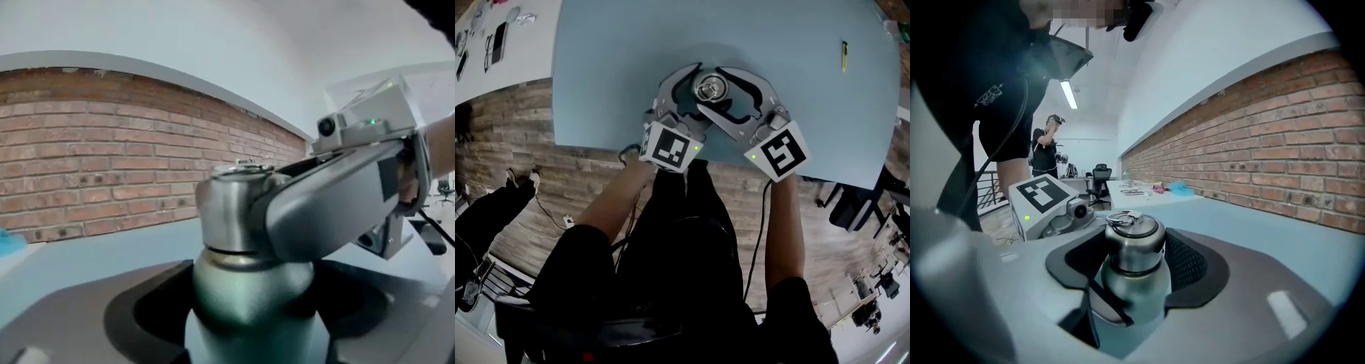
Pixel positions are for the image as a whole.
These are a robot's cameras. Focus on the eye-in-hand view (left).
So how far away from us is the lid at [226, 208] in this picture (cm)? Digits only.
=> 7
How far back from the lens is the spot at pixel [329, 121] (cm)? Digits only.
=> 11
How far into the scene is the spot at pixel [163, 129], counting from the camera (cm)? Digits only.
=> 63
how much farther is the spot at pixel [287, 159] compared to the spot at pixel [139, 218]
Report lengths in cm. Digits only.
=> 72
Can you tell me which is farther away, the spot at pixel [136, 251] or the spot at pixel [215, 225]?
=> spot at pixel [136, 251]
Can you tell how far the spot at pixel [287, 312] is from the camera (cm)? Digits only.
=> 6
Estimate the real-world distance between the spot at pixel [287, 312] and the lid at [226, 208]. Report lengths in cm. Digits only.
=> 7
